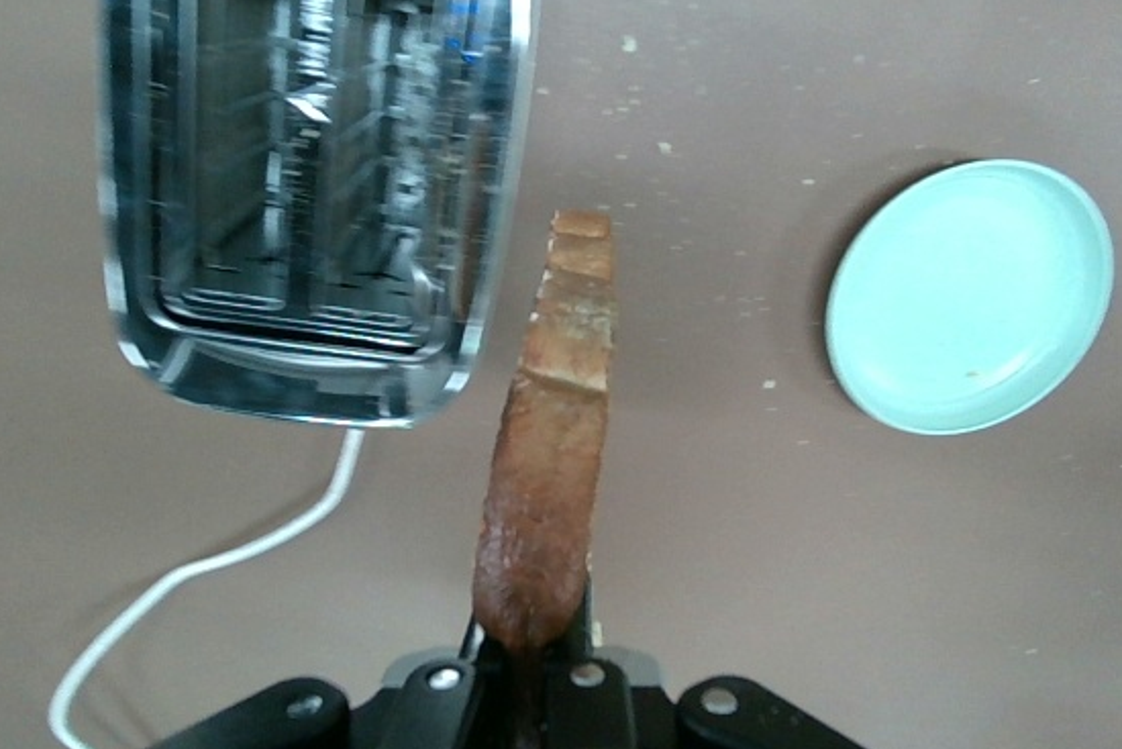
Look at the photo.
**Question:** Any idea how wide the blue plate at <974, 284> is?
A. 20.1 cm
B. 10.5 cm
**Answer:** A

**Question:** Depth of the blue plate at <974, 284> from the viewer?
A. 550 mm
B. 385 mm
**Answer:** A

